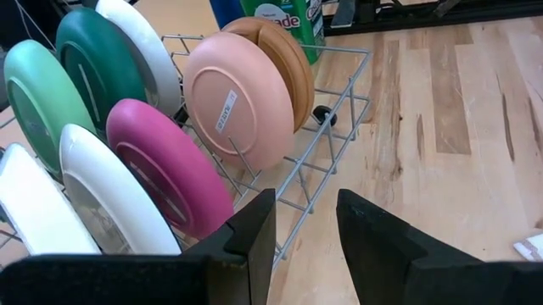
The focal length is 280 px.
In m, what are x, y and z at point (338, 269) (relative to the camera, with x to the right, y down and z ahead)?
(0.080, 0.142, 0.338)

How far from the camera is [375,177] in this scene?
406 mm

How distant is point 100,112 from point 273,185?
1.015 ft

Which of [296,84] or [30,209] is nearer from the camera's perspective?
[30,209]

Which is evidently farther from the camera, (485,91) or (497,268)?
(485,91)

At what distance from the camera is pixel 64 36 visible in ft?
1.403

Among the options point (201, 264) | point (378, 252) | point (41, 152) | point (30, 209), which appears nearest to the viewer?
point (201, 264)

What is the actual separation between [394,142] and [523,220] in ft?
0.603

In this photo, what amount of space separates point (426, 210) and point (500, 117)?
0.209m

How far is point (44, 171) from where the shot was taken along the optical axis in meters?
0.190

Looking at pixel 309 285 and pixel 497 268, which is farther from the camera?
pixel 309 285

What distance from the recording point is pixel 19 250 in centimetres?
46.7

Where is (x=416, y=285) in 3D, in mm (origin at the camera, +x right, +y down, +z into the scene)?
(28, 26, 54)

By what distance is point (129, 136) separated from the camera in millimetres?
264

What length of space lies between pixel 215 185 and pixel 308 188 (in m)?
0.196

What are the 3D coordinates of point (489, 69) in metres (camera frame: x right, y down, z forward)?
(0.391, -0.156, 0.491)

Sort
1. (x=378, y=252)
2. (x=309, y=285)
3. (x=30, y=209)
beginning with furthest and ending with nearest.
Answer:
1. (x=309, y=285)
2. (x=30, y=209)
3. (x=378, y=252)

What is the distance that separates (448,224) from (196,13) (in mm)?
1064

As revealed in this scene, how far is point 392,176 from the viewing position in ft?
1.315

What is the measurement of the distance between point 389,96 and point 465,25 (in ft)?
0.906

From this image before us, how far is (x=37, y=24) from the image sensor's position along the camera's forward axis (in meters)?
3.317

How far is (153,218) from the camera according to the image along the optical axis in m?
0.208

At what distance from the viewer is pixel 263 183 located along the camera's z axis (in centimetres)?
45.1
